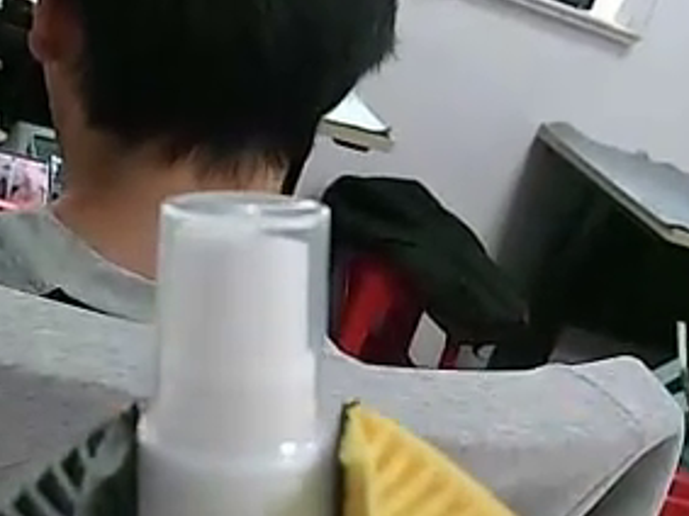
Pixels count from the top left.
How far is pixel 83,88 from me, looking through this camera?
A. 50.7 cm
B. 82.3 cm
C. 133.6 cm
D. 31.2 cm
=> A
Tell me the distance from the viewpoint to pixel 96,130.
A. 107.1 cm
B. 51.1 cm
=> B
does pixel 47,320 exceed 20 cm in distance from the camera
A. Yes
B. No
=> A
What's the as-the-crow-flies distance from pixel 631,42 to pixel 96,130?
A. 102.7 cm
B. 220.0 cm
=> B
